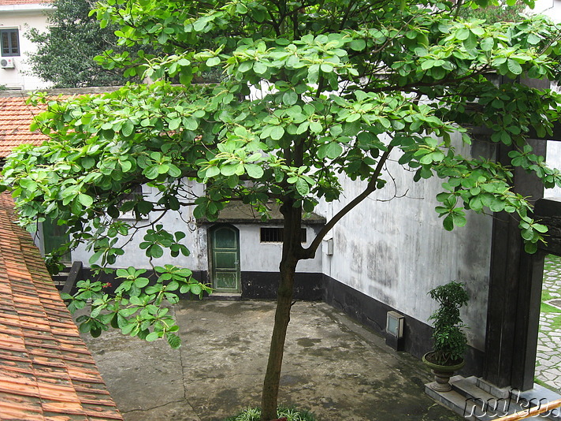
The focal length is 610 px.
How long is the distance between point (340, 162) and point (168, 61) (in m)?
2.86

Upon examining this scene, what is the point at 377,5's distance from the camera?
7.83 m

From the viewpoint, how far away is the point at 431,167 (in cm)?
674

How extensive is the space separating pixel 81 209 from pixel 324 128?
2704mm

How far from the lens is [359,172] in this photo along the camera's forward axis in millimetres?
7847

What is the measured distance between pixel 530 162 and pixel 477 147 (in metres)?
2.32

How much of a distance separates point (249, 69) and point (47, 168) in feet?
8.33

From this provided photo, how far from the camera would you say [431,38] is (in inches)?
294

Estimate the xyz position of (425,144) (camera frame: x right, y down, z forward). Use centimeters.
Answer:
(154, -70, 649)

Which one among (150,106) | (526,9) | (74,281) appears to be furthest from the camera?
(526,9)

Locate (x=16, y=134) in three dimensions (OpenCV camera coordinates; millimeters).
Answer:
(-6032, -1735, 14103)

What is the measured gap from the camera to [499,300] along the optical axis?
9763mm

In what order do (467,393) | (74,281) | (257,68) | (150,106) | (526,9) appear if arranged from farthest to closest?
(526,9)
(74,281)
(467,393)
(150,106)
(257,68)

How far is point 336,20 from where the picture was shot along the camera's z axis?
25.9ft

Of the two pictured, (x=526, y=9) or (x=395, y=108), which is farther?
(x=526, y=9)

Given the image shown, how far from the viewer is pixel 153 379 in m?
11.7

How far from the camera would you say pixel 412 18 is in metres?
7.14

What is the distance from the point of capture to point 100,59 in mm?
8013

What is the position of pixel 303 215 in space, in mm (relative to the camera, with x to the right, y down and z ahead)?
(608, 134, 16008)

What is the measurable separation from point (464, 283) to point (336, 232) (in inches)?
196

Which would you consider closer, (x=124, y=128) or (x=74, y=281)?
(x=124, y=128)

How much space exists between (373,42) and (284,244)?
10.7 feet

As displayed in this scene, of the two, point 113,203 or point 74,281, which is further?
point 74,281
